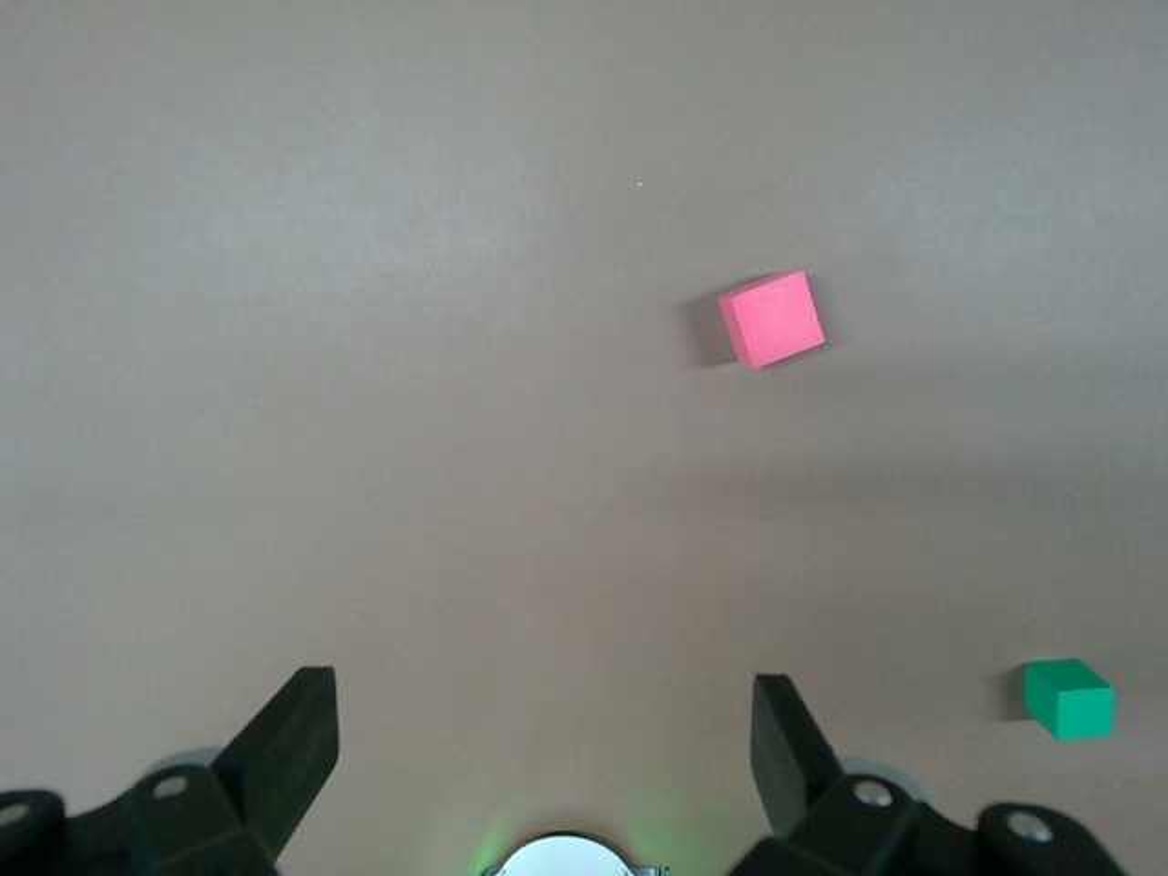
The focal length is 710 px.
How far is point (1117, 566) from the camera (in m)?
0.648
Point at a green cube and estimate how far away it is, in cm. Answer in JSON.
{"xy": [1068, 698], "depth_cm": 63.3}
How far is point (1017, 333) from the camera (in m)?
0.604
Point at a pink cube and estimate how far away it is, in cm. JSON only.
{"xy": [772, 320], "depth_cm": 54.8}
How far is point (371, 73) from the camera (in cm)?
56.6
